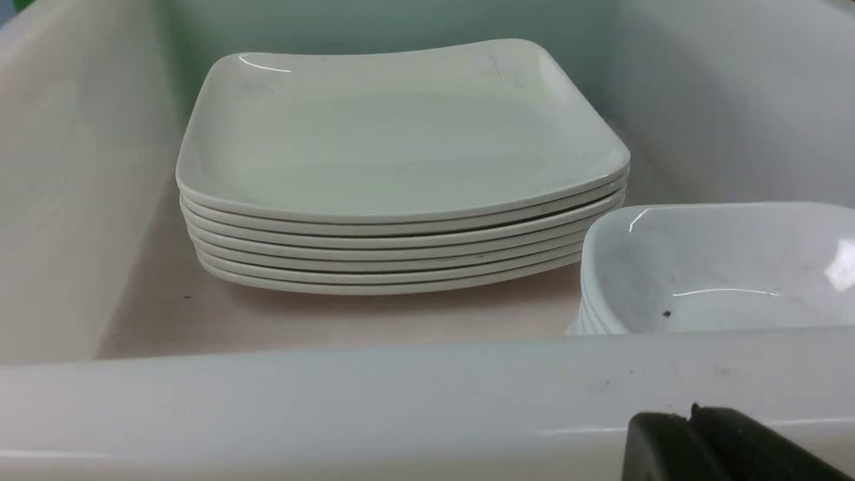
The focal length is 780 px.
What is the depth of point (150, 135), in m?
0.50
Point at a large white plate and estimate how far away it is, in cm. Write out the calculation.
Pixel: (456, 132)
Endpoints: (182, 145), (605, 123)
Size in the image = √((605 − 182)² + (145 − 123)²) = 424 px
Physical size ≈ 23.6 cm
Distance from the camera = focal length × physical size / size in the image = 780 × 23.6 / 424 = 43.4 cm
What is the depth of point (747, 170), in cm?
40.5
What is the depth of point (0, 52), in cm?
33.4
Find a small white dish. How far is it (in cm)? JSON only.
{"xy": [738, 264], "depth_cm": 30.2}
